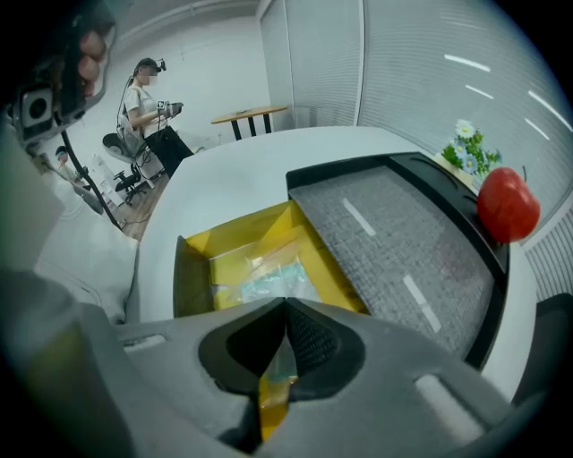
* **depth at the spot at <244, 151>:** 14.6 in
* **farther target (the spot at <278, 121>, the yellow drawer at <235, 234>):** The spot at <278, 121>
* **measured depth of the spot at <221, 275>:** 5.4 in
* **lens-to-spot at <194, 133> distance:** 83.6 in
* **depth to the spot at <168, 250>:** 6.7 in
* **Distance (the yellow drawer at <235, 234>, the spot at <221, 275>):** 2.0 in
